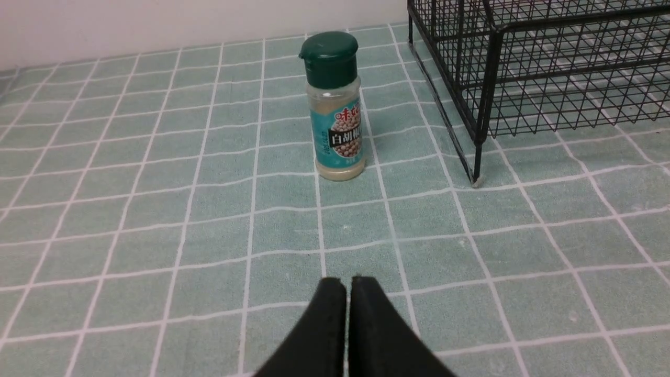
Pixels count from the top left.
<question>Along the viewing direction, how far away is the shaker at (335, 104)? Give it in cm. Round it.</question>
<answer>32 cm</answer>
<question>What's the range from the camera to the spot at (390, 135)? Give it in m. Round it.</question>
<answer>0.39 m</answer>
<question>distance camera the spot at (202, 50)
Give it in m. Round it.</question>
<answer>0.54 m</answer>
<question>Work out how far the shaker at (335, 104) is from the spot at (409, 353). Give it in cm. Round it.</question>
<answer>25 cm</answer>
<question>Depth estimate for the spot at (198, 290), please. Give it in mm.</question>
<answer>287 mm</answer>
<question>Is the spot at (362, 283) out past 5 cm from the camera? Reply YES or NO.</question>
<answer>YES</answer>
